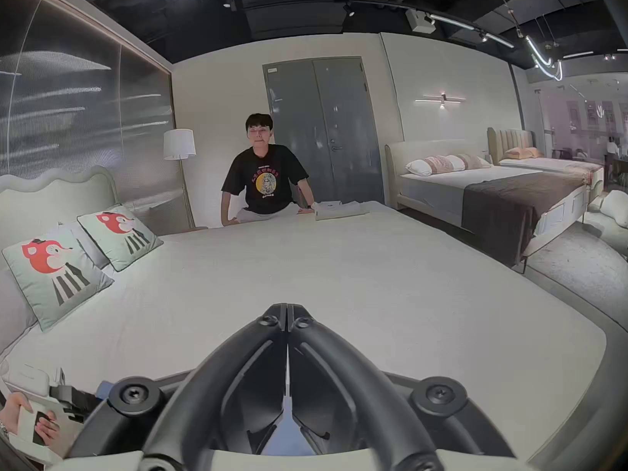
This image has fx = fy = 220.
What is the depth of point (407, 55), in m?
2.56
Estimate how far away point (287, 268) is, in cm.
70.9
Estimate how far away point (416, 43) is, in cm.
250.3
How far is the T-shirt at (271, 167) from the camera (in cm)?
166.4
